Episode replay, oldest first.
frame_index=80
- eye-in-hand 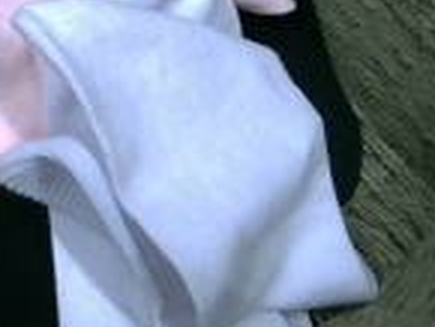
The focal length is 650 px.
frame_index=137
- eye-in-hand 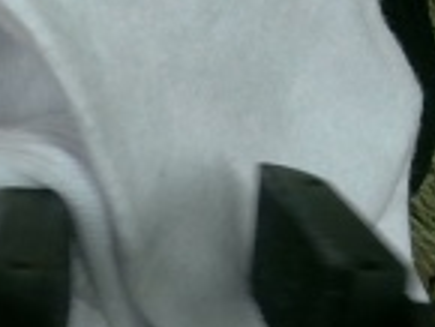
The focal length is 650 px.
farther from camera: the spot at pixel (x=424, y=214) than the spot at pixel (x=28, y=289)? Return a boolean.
True
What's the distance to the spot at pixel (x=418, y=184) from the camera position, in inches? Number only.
6.9
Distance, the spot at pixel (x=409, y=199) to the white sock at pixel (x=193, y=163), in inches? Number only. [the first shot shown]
3.9
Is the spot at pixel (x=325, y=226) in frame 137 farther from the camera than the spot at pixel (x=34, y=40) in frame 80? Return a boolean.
False
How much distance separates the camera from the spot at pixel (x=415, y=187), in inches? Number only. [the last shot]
6.9
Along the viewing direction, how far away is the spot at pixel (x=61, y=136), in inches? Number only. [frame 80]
8.0
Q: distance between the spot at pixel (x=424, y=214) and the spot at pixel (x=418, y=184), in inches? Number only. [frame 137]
0.4
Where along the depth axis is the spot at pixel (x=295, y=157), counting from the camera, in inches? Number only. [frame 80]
8.9
